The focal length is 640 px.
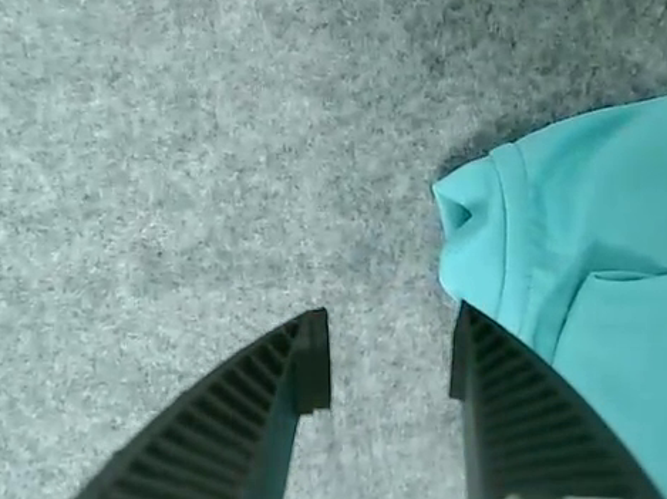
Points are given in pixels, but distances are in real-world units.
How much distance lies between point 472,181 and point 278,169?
6.3 centimetres

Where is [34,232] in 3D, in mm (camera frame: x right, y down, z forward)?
(-102, -6, 225)

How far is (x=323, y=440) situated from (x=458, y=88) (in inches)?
5.08

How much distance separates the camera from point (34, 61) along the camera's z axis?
8.35 inches

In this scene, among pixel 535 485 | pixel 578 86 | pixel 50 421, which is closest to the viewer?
pixel 535 485

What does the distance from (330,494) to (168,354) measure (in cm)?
7.6

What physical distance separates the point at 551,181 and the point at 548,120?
19 millimetres

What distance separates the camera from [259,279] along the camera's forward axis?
0.714ft

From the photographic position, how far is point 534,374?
107 millimetres

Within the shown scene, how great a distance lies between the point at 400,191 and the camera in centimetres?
20.6

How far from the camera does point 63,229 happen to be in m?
0.22

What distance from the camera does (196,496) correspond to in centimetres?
8.6

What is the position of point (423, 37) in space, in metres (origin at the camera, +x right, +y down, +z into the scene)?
(0.028, -0.066, 0.195)

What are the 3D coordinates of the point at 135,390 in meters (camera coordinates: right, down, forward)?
(-0.070, 0.050, 0.235)

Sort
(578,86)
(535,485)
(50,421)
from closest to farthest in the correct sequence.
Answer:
1. (535,485)
2. (578,86)
3. (50,421)

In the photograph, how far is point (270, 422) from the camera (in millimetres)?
102

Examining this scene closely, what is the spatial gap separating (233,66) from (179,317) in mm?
87

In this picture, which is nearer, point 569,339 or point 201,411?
point 201,411

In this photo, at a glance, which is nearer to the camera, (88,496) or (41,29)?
(88,496)

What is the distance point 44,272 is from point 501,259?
0.15 meters

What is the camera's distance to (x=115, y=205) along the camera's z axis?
21.9 cm

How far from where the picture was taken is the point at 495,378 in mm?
108
